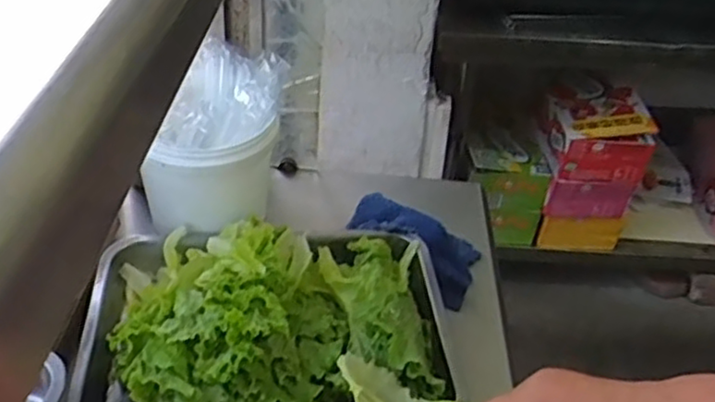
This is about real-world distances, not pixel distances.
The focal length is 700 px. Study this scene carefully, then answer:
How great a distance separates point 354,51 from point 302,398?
2.890ft

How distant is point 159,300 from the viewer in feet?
2.139

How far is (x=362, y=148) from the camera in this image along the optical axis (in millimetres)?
1486

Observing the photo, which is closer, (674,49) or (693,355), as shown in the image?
(674,49)

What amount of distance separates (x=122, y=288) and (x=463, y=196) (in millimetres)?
486

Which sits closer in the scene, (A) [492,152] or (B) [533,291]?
(A) [492,152]

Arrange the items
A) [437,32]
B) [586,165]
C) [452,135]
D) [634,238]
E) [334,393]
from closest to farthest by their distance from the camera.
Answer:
[334,393]
[437,32]
[452,135]
[586,165]
[634,238]

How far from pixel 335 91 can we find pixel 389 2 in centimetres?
21.1

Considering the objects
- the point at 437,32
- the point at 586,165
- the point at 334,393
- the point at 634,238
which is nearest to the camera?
the point at 334,393

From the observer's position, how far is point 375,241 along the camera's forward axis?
75.6cm

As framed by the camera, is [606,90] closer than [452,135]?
No

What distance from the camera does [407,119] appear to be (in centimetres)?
148.7

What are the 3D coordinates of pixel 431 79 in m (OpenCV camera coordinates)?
(0.155, -0.256, 1.459)

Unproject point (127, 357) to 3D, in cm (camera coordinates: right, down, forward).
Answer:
(-20.3, 13.7, 61.0)

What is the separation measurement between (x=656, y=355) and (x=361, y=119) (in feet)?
3.043

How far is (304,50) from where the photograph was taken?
82.8cm

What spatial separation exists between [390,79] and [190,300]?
2.839 feet

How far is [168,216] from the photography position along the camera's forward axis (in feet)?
2.568

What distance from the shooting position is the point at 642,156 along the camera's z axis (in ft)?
5.597

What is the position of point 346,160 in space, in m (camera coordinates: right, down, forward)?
(-0.023, -0.087, 1.489)

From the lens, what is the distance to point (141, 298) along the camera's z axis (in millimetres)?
715

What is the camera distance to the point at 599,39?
1.468 metres

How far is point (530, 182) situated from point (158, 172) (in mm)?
1239
